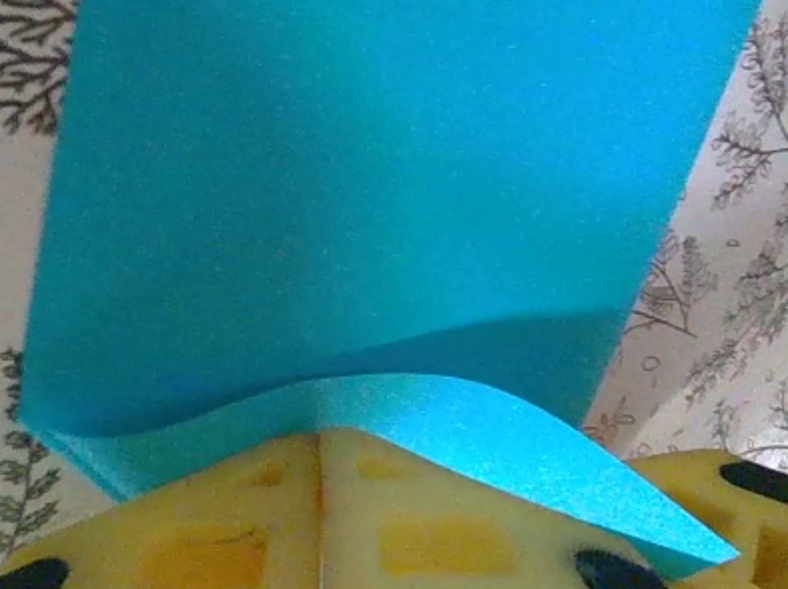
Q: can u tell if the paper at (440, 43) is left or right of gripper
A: For the paper at (440, 43), it's right.
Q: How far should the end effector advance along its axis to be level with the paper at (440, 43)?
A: Looks like 1.3 cm.
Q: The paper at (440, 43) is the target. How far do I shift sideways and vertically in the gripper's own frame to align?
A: It's 1.3 cm to the right and 4.9 cm up.
